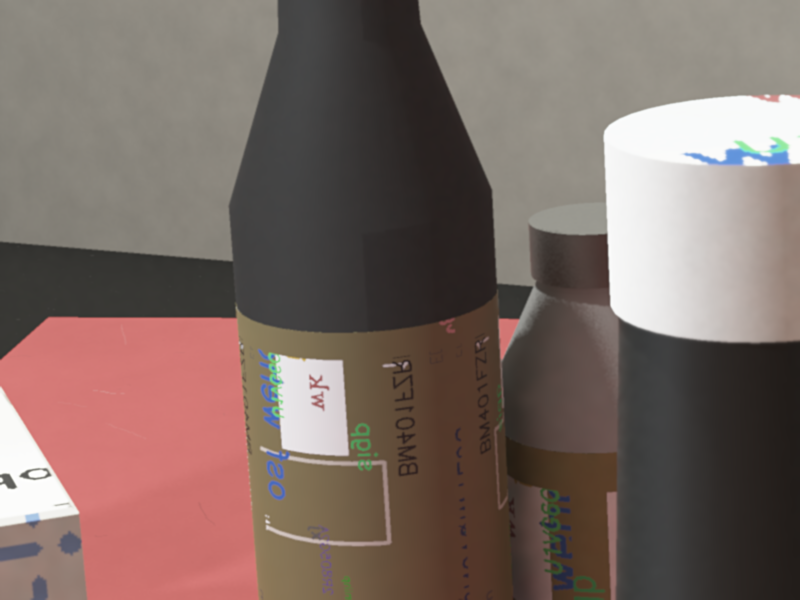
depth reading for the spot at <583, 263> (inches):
26
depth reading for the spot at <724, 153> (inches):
10
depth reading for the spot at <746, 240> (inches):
10
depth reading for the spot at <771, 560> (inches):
11
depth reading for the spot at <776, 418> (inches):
11
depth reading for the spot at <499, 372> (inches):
26
